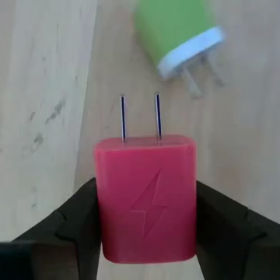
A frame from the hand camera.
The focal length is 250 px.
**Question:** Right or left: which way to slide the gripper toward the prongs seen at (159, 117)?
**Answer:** right

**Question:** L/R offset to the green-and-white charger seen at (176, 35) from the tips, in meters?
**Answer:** right 0.016 meters

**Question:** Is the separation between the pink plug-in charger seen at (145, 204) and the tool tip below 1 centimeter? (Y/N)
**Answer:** N

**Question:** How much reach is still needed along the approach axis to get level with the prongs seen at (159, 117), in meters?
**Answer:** 0.039 meters

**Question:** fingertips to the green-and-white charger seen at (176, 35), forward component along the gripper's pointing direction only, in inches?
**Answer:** 1.0 inches

